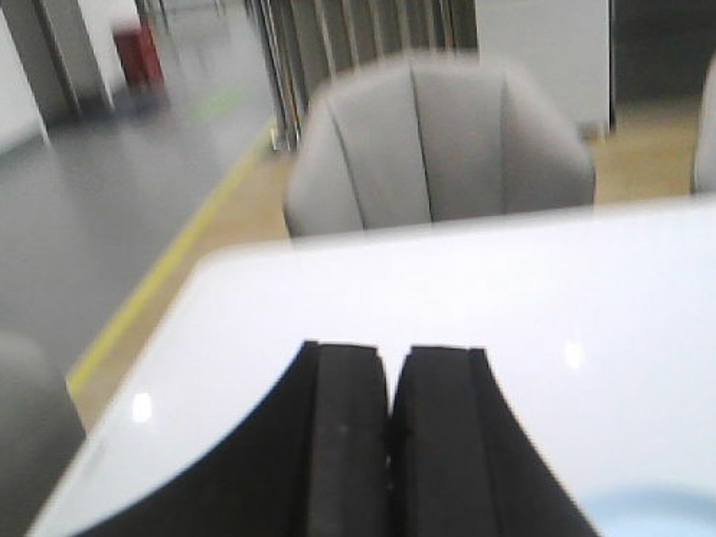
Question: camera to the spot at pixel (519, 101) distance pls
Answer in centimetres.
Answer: 111.6cm

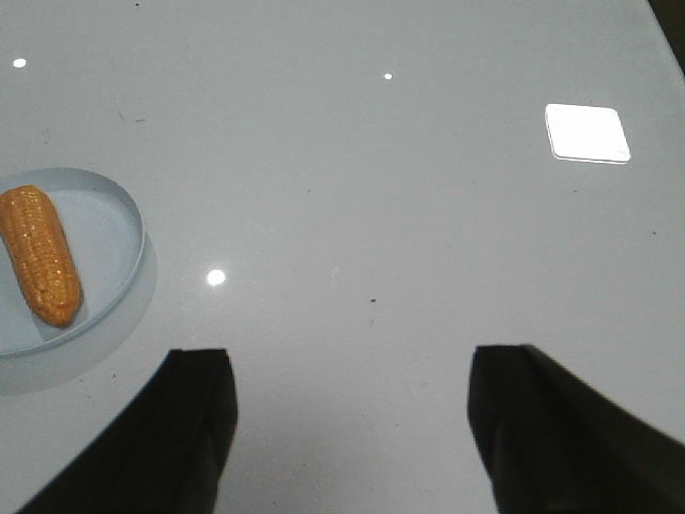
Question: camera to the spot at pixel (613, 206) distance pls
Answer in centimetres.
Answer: 50.7cm

